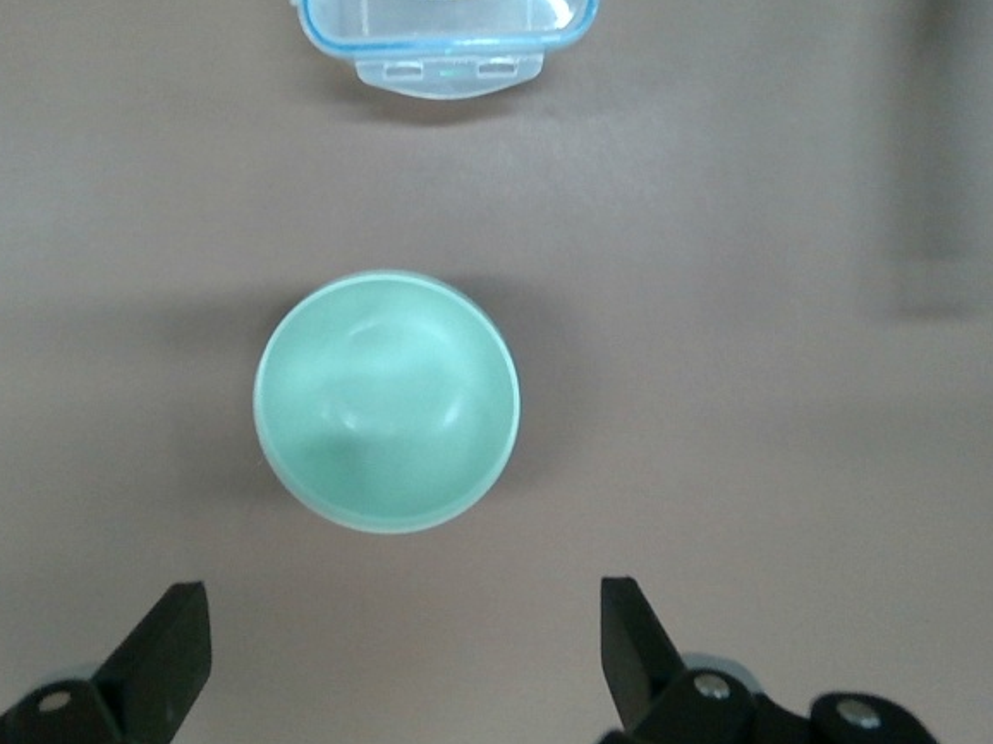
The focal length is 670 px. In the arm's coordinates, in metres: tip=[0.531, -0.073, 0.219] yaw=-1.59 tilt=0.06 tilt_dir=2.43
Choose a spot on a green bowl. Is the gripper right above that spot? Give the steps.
Green bowl: pixel (389, 399)
Going straight down, the gripper lands at: (440, 396)
Offset right in the image ≈ -0.029 m
Offset up in the image ≈ -0.003 m
Image right, in the arm's axes = (cos(yaw), sin(yaw)) = (cos(-1.59), sin(-1.59)) = (-0.019, -1.000)
Image up, in the arm's axes = (-sin(yaw), cos(yaw)) = (1.000, -0.019)
Move = offset right × image right + offset up × image up = -0.029 × (-0.019, -1.000) + (-0.003) × (1.000, -0.019) = (-0.002, 0.029) m
Target = tip + move = (0.531, -0.073) + (-0.002, 0.029) = (0.529, -0.044) m
Length of the move = √((-0.002)² + 0.029²) = 0.029 m
Lined up (within 0.02 m)? 0.029 ≥ 0.02, so no
